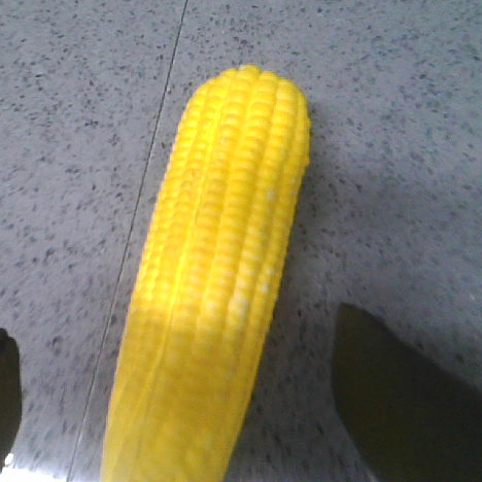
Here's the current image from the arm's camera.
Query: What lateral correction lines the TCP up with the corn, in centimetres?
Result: 1.0 centimeters to the right
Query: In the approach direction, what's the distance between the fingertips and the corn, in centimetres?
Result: 4.8 centimeters
